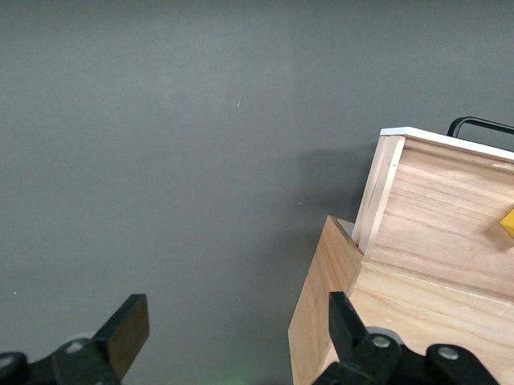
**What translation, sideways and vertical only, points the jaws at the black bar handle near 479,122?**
292 millimeters to the right / 136 millimeters up

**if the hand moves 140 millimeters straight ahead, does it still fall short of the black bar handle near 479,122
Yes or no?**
yes

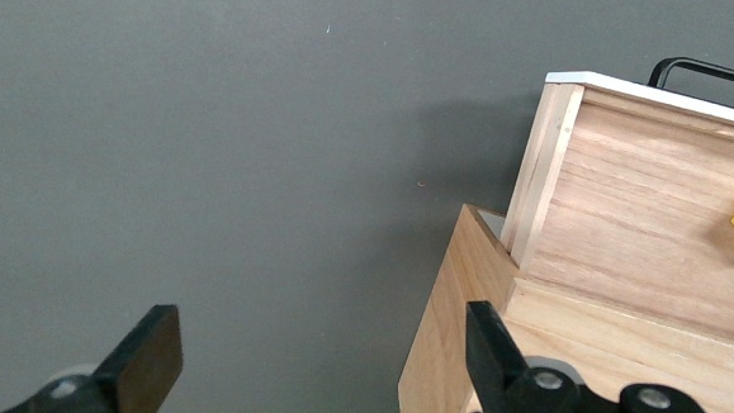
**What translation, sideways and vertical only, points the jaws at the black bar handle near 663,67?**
263 millimeters to the right / 109 millimeters up

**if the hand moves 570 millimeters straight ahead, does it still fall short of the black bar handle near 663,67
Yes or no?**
no

